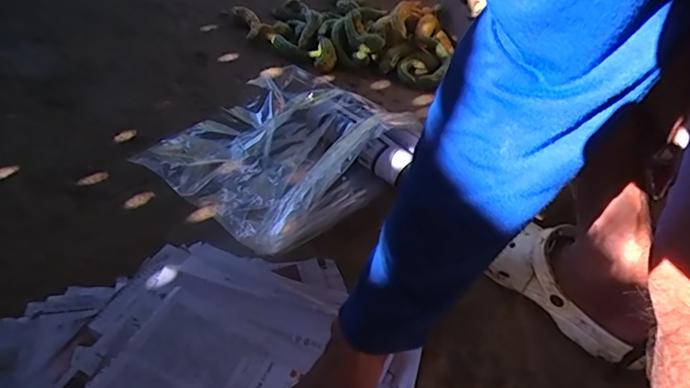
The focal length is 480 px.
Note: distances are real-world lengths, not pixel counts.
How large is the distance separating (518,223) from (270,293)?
31.0 cm

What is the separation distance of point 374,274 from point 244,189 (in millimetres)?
345

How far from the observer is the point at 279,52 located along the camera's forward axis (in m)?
0.972

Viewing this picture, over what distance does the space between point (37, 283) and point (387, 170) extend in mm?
461

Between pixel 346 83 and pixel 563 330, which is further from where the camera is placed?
pixel 346 83

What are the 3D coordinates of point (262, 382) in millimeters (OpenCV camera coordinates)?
(-82, 186, 476)

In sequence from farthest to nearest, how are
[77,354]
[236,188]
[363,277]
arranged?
1. [236,188]
2. [77,354]
3. [363,277]

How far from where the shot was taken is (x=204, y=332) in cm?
49.4

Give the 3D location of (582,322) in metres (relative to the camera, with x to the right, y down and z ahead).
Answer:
(0.260, 0.141, 0.537)

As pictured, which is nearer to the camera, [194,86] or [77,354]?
[77,354]

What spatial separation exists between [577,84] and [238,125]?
0.574m

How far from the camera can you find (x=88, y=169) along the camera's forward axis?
68.2 centimetres

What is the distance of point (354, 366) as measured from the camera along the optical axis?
1.187 feet

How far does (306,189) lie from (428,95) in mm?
431

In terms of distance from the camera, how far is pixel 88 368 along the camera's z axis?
462 mm

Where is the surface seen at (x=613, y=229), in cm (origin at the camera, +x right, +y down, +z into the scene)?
(26.8, 3.6, 48.8)

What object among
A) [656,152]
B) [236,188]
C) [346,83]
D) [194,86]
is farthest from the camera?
[346,83]

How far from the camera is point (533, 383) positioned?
1.693 feet

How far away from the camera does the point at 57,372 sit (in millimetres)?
455

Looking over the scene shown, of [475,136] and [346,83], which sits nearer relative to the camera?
[475,136]

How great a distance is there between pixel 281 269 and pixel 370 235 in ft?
0.449

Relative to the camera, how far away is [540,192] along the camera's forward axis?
0.322 meters

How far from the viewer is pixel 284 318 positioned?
0.523 m
